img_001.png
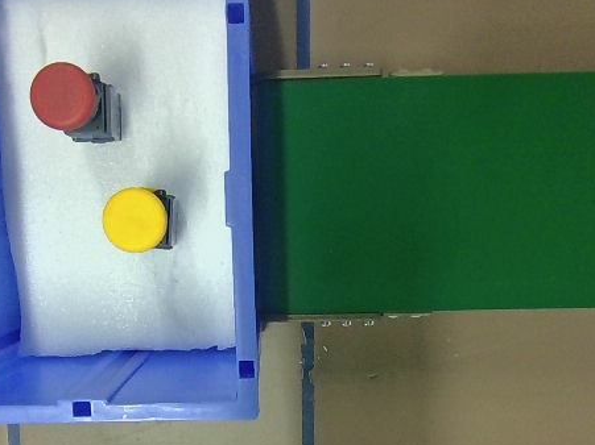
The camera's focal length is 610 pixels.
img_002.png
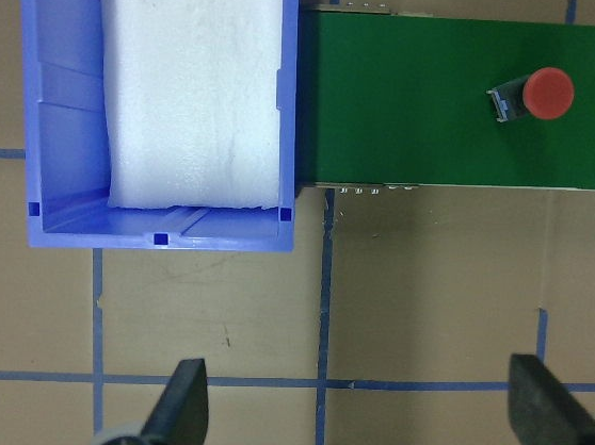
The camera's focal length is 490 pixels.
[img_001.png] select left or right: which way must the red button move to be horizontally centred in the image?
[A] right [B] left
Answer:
[A] right
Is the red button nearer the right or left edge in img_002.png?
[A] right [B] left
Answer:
[A] right
